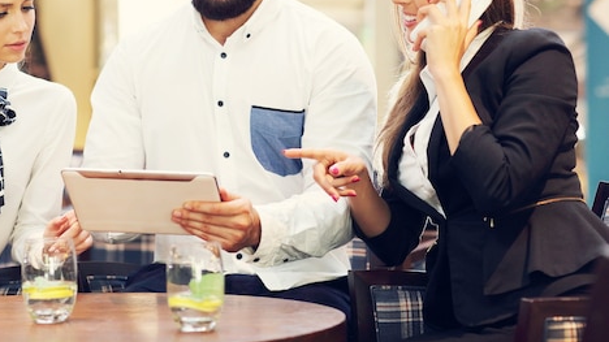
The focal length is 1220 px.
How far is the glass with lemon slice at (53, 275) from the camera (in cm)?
204.1
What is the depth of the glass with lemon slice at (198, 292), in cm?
192.4
